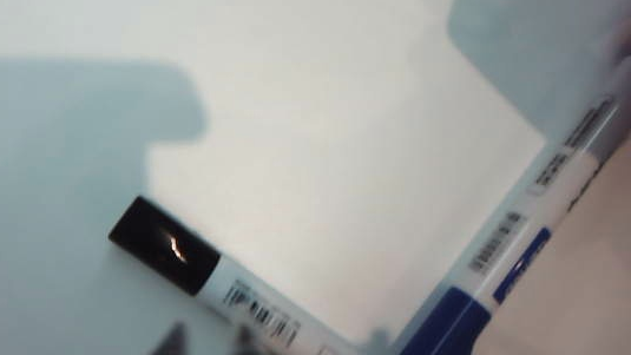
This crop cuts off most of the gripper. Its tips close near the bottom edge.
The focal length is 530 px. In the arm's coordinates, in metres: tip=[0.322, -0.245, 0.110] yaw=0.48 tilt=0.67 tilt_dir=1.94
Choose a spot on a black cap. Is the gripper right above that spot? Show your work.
Black cap: at (144, 231)
Going straight down, the gripper lands at: (211, 294)
Offset right in the picture ≈ -0.020 m
Offset up in the picture ≈ 0.017 m
Picture right, in the arm's axes = (cos(yaw), sin(yaw)) = (cos(0.48), sin(0.48)) = (0.887, 0.462)
Picture up, in the arm's axes = (-sin(yaw), cos(yaw)) = (-0.462, 0.887)
Move = offset right · picture right + offset up · picture up = -0.020 · (0.887, 0.462) + 0.017 · (-0.462, 0.887) = (-0.026, 0.006) m
Target = tip + move = (0.322, -0.245) + (-0.026, 0.006) = (0.296, -0.239) m
Distance to move = √((-0.026)² + 0.006²) = 0.027 m
Lined up (within 0.02 m)? 0.027 ≥ 0.02, so no
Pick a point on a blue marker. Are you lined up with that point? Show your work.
Blue marker: at (438, 349)
Going straight down, the gripper lands at: (211, 294)
Offset right in the picture ≈ 0.070 m
Offset up in the picture ≈ -0.016 m
Picture right, in the arm's axes = (cos(yaw), sin(yaw)) = (cos(0.48), sin(0.48)) = (0.887, 0.462)
Picture up, in the arm's axes = (-sin(yaw), cos(yaw)) = (-0.462, 0.887)
Move = offset right · picture right + offset up · picture up = 0.070 · (0.887, 0.462) + (-0.016) · (-0.462, 0.887) = (0.069, 0.018) m
Target = tip + move = (0.322, -0.245) + (0.069, 0.018) = (0.391, -0.227) m
Distance to move = √(0.069² + 0.018²) = 0.071 m
Lined up (within 0.02 m)? 0.071 ≥ 0.02, so no
